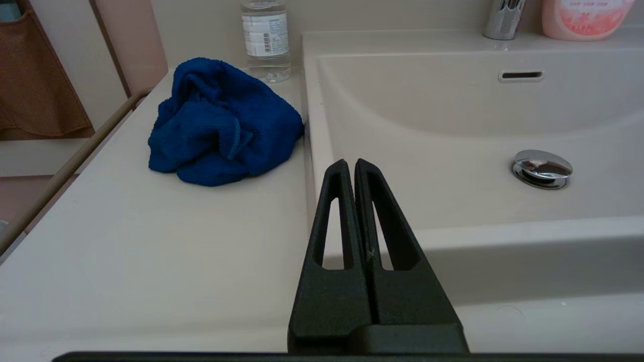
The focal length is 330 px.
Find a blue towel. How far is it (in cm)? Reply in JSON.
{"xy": [229, 128], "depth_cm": 26.2}
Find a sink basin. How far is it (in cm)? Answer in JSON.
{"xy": [434, 101], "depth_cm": 47.5}
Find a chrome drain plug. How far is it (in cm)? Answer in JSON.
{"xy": [540, 167], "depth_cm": 42.5}
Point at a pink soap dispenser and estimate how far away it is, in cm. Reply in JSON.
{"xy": [577, 20], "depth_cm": 47.6}
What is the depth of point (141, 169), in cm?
32.6
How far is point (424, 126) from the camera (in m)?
0.487
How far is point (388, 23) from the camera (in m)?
0.539
